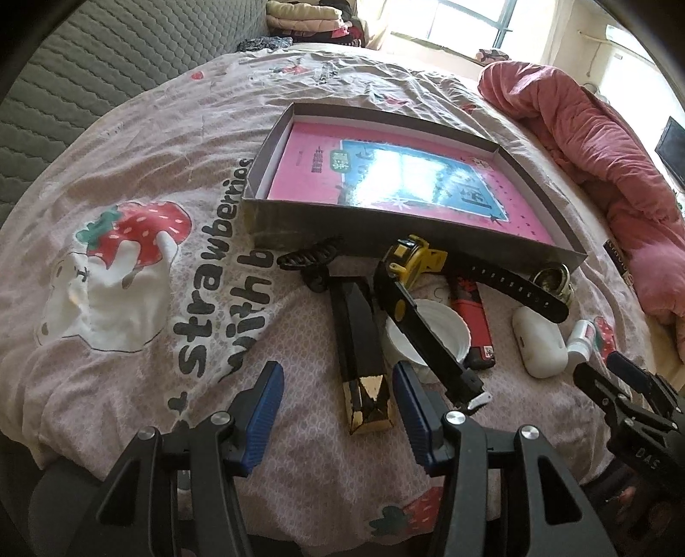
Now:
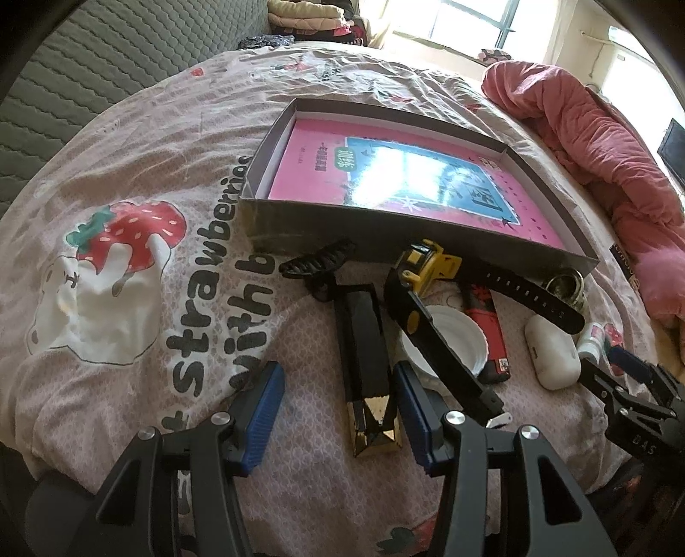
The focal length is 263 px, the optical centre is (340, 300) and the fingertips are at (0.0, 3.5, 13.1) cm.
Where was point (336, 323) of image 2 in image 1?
[331, 310]
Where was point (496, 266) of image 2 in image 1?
[482, 260]
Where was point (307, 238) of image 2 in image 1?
[304, 234]
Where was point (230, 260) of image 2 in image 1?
[233, 255]
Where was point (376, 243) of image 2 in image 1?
[369, 239]
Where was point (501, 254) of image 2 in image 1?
[489, 249]
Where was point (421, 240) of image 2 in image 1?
[408, 235]
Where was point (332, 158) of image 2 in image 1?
[328, 160]
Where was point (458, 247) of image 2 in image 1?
[446, 242]
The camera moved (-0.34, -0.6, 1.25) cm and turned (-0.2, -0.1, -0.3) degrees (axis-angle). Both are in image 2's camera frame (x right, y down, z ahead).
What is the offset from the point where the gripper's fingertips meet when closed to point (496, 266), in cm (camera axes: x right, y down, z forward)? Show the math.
Same point in image 1: (482, 260)
Lens distortion: too large to triangulate
Estimated depth ~ 15.1 cm
Right of the camera ~ 10.4 cm
Down from the camera ~ -2.2 cm
From the fingertips = (right, down, depth) - fingertips = (10.4, -2.2, 15.1) - (0.0, 3.5, 13.1) = (10.4, -5.7, 2.0) cm
Would closing now pinch that exact spot? no
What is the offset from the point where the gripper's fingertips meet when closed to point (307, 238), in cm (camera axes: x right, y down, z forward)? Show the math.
Same point in image 1: (304, 234)
Lens distortion: small
Without the rotation = (304, 234) rotated by (0.2, 0.1, 0.3) degrees = (305, 233)
Disparity in y = 233 - 238 = -5 px, too small to triangulate
Estimated depth ~ 14.5 cm
Right of the camera = (x - centre x) * depth / focal length = (307 - 340) * 14.5 / 263 = -1.8 cm
Down from the camera = (y - centre y) * depth / focal length = (238 - 300) * 14.5 / 263 = -3.4 cm
From the fingertips = (right, down, depth) - fingertips = (-1.8, -3.4, 14.5) - (0.0, 3.5, 13.1) = (-1.8, -6.9, 1.4) cm
Would closing now pinch that exact spot? no
